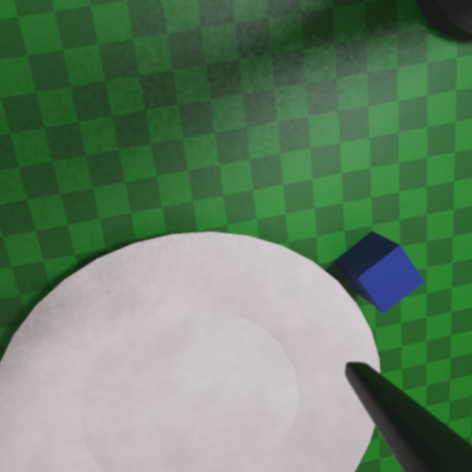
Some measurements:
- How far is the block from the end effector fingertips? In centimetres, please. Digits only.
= 21.7
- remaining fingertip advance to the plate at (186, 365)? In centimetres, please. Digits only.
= 18.2
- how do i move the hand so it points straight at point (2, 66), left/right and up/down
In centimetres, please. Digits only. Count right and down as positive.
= [-8.3, -8.6]
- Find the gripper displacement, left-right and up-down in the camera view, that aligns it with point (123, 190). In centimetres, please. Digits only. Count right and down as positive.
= [-2.1, -1.7]
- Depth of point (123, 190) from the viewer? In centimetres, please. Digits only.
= 28.1
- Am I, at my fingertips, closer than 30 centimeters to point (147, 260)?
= Yep.
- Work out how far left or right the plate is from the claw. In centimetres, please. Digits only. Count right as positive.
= +1.8
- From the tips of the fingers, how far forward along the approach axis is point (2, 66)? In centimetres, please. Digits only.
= 16.7
